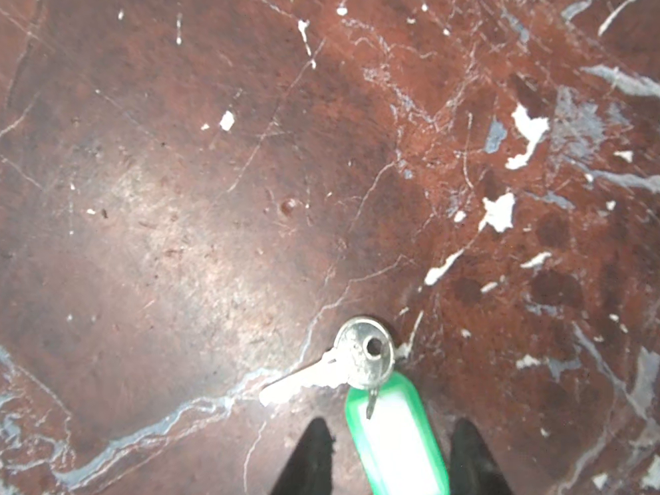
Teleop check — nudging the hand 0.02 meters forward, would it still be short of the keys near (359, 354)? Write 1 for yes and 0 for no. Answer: 1
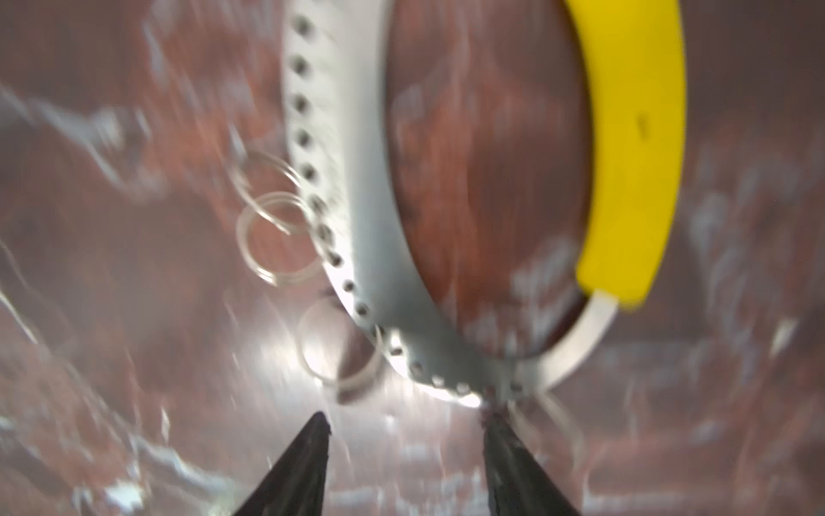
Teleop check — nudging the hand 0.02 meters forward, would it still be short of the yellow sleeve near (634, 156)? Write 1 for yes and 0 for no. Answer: 0
